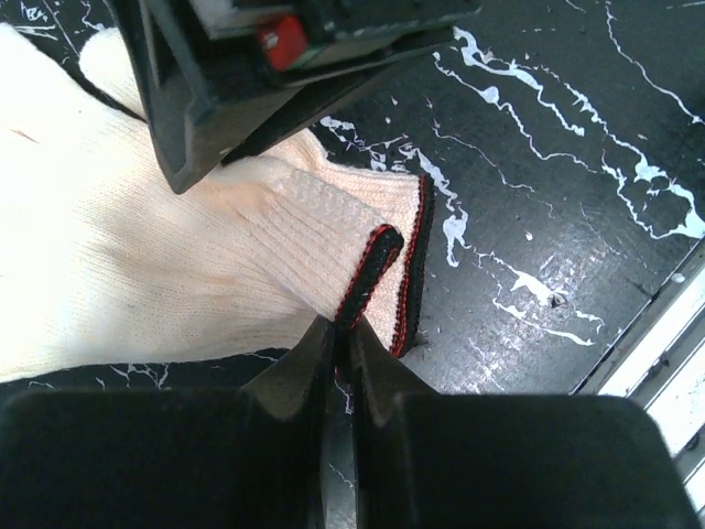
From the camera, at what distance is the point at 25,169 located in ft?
0.562

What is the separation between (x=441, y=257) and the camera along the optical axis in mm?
175

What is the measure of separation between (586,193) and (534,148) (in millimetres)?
28

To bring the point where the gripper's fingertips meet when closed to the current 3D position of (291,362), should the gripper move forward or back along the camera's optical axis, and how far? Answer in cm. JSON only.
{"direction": "back", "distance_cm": 5.2}

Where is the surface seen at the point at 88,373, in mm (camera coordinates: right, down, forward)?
(-108, 44, 180)

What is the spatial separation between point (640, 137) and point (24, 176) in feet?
0.817

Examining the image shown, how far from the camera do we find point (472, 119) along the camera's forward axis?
176 mm

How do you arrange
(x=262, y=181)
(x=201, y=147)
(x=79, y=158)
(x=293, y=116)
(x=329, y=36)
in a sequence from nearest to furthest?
(x=329, y=36), (x=201, y=147), (x=293, y=116), (x=262, y=181), (x=79, y=158)

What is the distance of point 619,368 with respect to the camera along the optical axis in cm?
17.2

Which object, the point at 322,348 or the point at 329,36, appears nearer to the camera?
the point at 329,36

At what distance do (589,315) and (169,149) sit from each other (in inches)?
6.52

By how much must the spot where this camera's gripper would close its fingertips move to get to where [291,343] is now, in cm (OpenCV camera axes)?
(-1.9, 0.9, 1.3)

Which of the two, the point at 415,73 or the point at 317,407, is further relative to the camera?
the point at 415,73

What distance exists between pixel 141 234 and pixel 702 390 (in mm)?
227

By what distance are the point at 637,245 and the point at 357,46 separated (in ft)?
0.512

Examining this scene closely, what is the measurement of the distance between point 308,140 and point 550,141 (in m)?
0.098

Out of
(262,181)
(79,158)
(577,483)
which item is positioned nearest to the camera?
(577,483)

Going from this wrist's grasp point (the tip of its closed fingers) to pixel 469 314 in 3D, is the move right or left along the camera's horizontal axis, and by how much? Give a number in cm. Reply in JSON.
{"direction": "right", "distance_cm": 5.2}

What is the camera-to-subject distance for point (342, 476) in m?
0.175

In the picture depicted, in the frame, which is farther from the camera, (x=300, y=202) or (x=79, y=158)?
(x=79, y=158)

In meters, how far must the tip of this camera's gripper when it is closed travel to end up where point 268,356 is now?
0.043

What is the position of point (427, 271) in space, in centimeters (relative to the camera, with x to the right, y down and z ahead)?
(3.4, 0.1, 17.6)

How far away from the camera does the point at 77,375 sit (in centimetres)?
18.0

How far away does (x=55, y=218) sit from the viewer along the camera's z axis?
167 millimetres

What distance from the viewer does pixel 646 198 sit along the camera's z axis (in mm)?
173

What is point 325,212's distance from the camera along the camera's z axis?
0.136 m

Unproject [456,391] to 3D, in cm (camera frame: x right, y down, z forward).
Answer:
(4.7, 5.1, 17.9)
